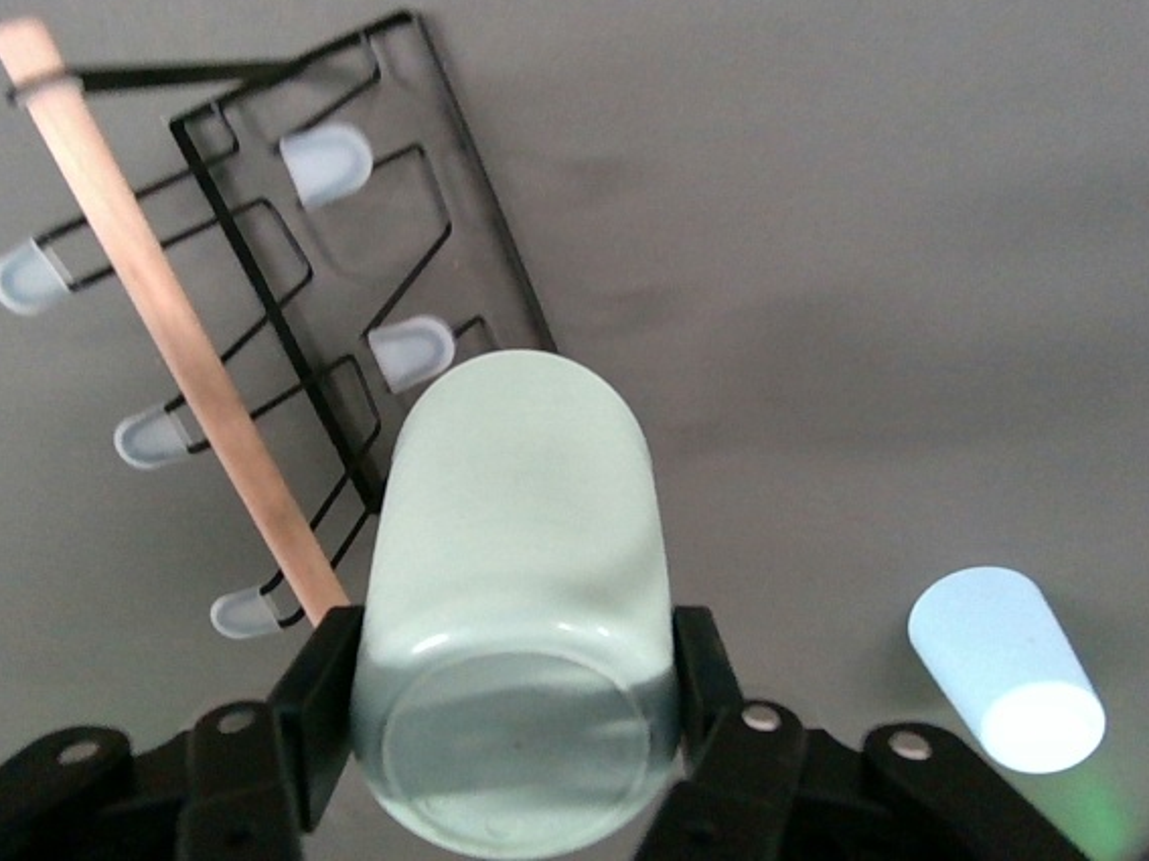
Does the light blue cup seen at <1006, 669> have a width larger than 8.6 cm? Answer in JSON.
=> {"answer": false}
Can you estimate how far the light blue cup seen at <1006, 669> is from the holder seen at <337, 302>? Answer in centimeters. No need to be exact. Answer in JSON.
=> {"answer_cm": 38}
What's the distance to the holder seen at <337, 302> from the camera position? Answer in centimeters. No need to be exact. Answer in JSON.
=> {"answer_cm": 40}
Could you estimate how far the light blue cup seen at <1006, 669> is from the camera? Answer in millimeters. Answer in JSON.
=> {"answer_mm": 376}
